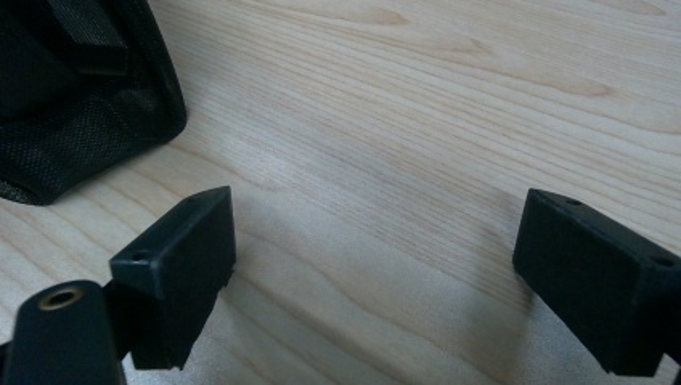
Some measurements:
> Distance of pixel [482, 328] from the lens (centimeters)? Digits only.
9.2
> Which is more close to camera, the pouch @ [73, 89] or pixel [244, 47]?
pouch @ [73, 89]
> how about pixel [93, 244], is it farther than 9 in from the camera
no
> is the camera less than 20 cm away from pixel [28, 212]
yes
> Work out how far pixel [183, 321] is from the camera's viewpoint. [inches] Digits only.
2.6
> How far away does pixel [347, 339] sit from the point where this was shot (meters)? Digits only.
0.091
